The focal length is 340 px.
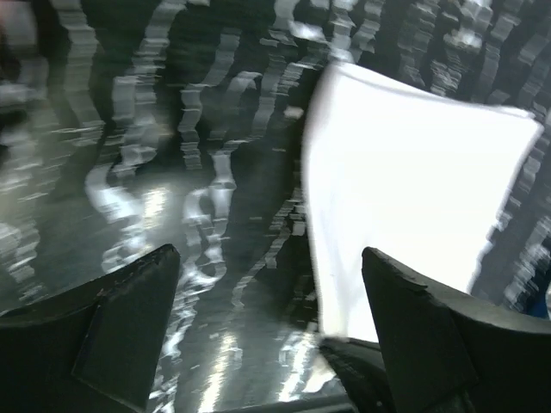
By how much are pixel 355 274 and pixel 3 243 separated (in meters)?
0.245

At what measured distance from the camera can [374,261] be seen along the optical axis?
134 mm

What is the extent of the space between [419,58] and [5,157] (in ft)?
0.873

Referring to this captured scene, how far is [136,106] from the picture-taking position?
0.581 ft

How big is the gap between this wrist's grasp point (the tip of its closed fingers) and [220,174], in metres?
0.083

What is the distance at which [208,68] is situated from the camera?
0.186 metres

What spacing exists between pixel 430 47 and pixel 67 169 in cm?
25.6

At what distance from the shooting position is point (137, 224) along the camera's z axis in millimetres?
200

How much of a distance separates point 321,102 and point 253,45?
59mm

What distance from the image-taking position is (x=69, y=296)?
86mm

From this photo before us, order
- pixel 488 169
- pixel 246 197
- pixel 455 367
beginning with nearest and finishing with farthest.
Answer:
pixel 455 367 → pixel 246 197 → pixel 488 169

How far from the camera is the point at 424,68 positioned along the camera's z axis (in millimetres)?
251

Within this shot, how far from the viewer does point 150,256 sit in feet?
0.400

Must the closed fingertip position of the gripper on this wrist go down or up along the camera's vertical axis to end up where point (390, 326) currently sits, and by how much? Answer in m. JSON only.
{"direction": "down", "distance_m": 0.021}

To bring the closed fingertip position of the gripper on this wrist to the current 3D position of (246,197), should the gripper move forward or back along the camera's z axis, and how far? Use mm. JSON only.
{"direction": "forward", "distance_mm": 77}

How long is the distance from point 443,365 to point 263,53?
180mm

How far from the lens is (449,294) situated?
9.1 centimetres

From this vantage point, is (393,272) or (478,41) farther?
(478,41)

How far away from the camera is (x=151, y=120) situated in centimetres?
18.3

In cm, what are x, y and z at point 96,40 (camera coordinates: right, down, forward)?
(-8.6, -8.1, 15.9)

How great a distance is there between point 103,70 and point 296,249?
173mm

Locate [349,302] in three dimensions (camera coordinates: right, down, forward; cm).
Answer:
(6.4, 8.1, 29.2)

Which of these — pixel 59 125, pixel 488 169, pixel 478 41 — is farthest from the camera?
pixel 488 169

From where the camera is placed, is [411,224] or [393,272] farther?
[411,224]

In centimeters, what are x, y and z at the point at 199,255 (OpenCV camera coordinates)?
(-5.2, 3.1, 22.7)

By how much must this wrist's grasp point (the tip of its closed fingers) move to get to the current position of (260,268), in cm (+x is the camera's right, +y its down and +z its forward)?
(-1.0, 2.5, 10.4)

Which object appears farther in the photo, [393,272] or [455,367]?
[393,272]
